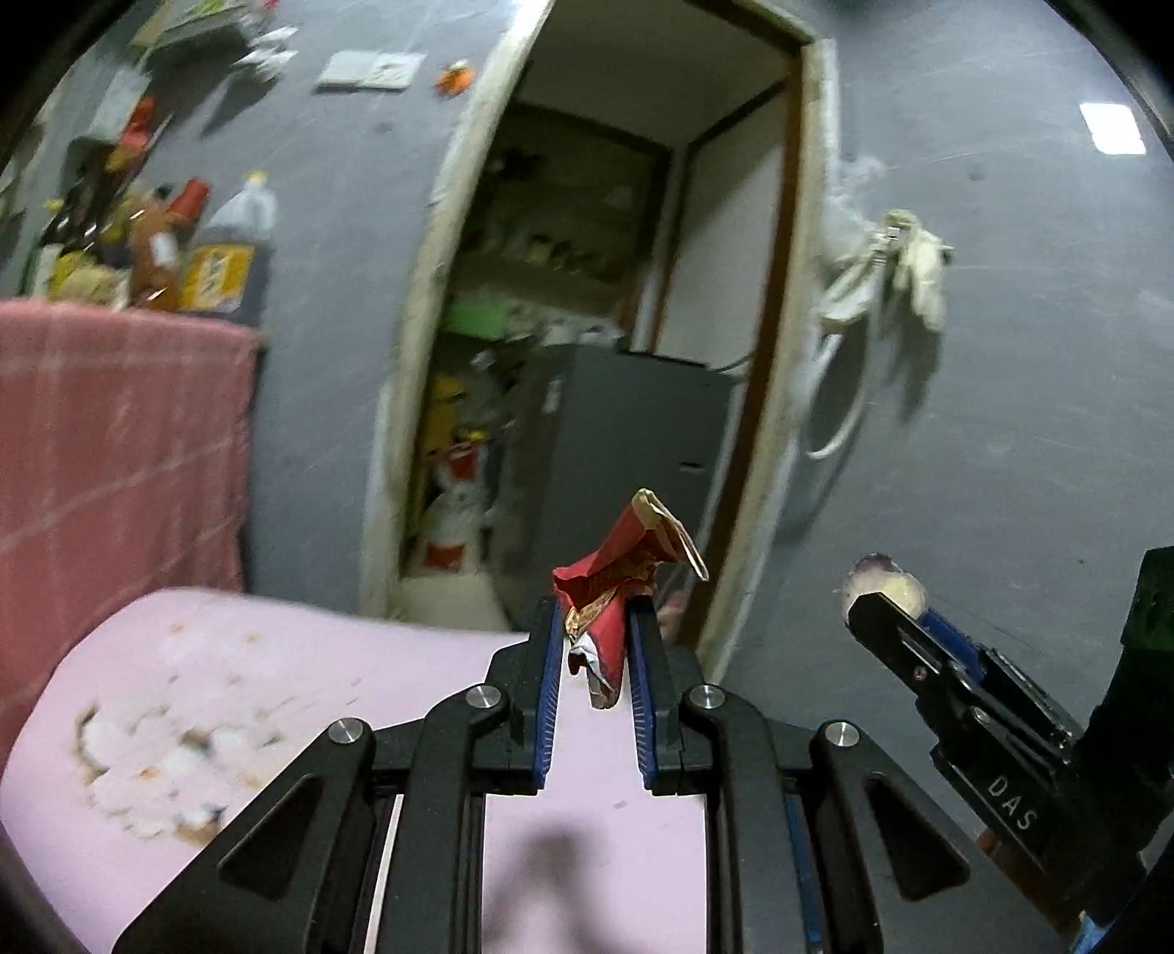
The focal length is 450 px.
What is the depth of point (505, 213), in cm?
170.1
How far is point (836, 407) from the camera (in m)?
0.844
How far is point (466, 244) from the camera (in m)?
1.668
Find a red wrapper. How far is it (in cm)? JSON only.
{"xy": [593, 591], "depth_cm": 11.8}
